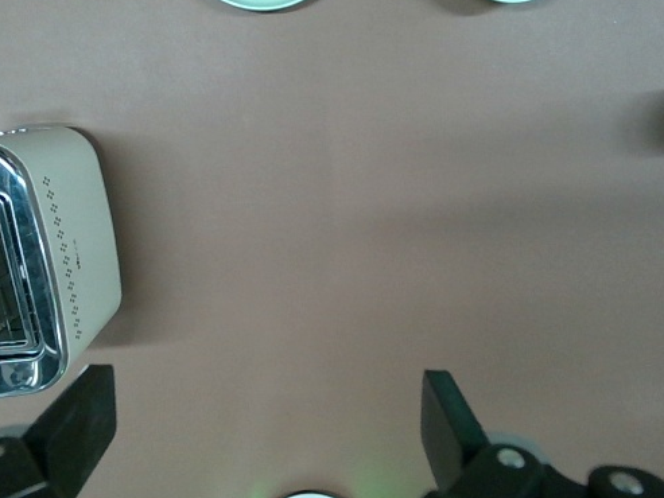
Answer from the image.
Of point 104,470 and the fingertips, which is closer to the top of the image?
the fingertips
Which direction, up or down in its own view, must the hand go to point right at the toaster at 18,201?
up
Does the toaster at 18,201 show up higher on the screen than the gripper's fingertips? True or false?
true
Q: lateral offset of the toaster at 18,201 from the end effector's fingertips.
24.2 cm to the left
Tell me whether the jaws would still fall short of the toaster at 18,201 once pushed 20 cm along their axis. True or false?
true
